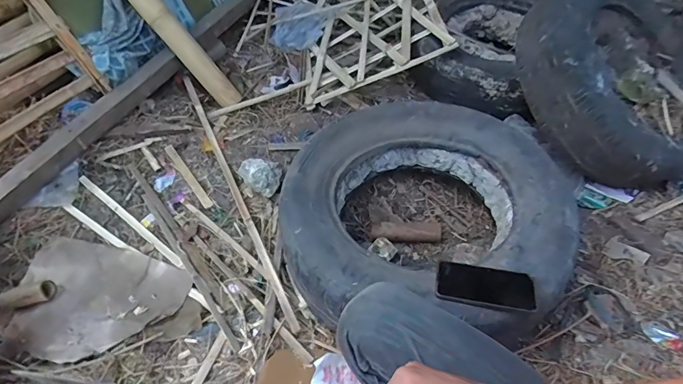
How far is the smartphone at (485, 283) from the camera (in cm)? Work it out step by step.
Edges: (436, 280), (534, 295)
Actual size across the line of sight ≈ 16.5 cm
Size in pixels = sqrt((534 - 436)^2 + (295 - 280)^2) = 99 px
Focal length ≈ 410 px
Distance from the camera = focal length * actual size / size in pixels = 410 * 16.5 / 99 = 68.3 cm
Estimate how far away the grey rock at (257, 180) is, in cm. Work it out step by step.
Edges: (240, 163), (279, 185)
Actual size across the line of sight ≈ 11.7 cm
Size in pixels = sqrt((279 - 240)^2 + (185 - 163)^2) = 45 px
Distance from the camera = focal length * actual size / size in pixels = 410 * 11.7 / 45 = 106.6 cm
